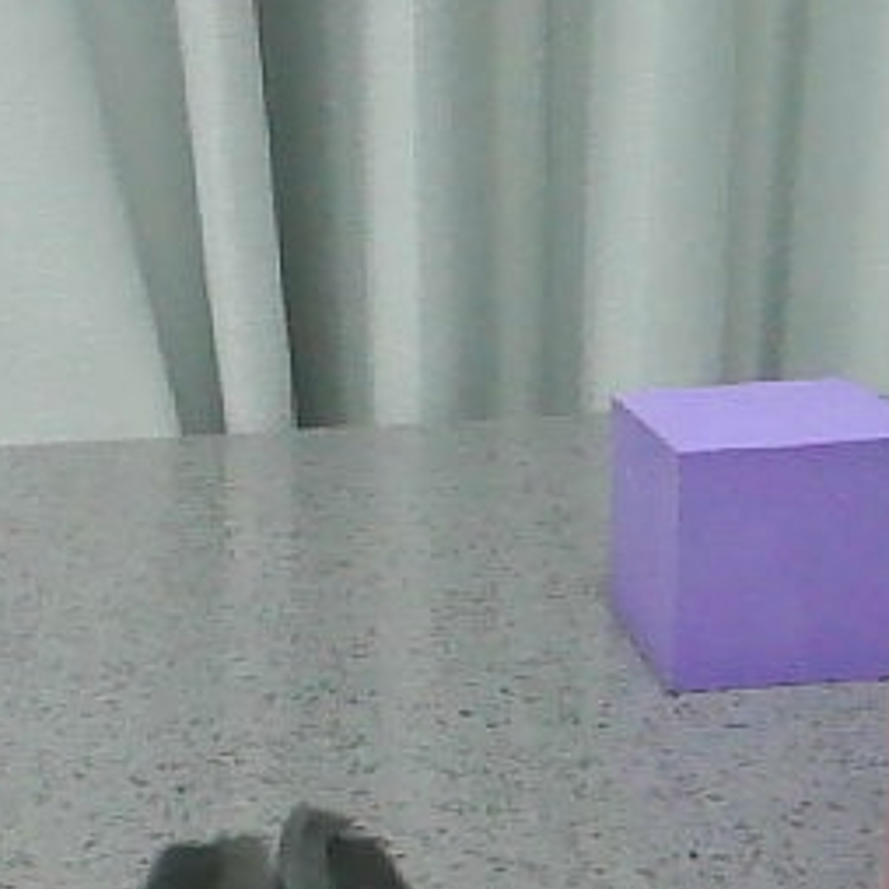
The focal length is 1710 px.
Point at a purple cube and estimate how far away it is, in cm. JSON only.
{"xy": [771, 502], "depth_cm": 39.2}
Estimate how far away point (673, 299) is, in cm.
65.9
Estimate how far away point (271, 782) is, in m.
0.374
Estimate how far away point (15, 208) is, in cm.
63.4
